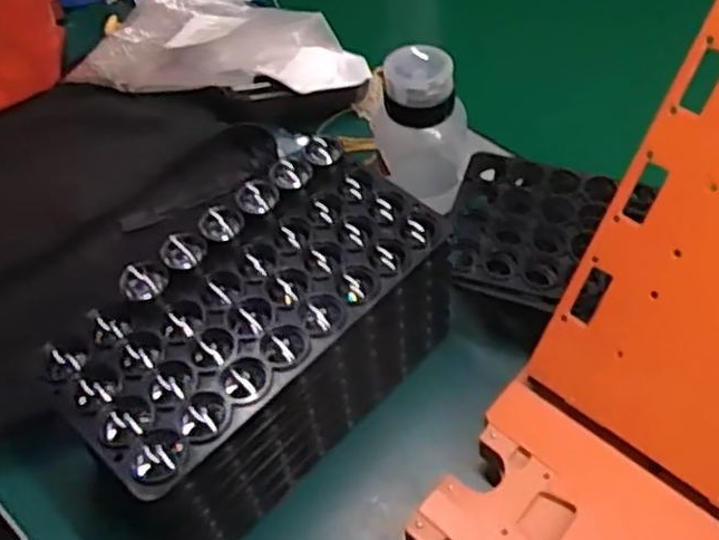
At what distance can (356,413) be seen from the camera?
45.1 cm

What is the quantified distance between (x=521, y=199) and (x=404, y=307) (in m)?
0.112

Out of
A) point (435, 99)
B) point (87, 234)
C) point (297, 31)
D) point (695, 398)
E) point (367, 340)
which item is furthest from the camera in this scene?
point (297, 31)

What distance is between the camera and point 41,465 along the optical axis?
1.491ft

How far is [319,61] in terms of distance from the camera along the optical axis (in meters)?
0.610

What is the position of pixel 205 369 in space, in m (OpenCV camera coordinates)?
(-0.070, 0.045, 0.375)

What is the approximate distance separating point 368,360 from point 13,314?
223 mm

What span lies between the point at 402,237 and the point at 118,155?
24.6 centimetres

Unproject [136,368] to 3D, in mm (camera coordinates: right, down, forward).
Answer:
(-101, 44, 378)

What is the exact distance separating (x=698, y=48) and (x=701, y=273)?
10.7 centimetres

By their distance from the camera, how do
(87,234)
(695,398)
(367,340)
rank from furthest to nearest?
(87,234)
(367,340)
(695,398)

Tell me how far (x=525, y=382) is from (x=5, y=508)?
29.2 cm

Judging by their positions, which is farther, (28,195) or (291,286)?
(28,195)

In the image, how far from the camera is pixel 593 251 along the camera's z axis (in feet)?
1.275

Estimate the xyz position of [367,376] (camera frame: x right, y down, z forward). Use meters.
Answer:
(0.005, 0.058, 0.440)

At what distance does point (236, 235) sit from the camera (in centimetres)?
40.8

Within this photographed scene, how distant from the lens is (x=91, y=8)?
2.365 feet

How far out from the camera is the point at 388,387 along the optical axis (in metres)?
0.468

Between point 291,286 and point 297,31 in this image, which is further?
point 297,31

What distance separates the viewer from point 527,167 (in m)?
0.492

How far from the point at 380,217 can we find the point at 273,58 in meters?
0.232

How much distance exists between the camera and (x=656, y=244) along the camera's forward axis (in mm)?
370

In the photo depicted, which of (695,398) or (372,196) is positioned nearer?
(695,398)
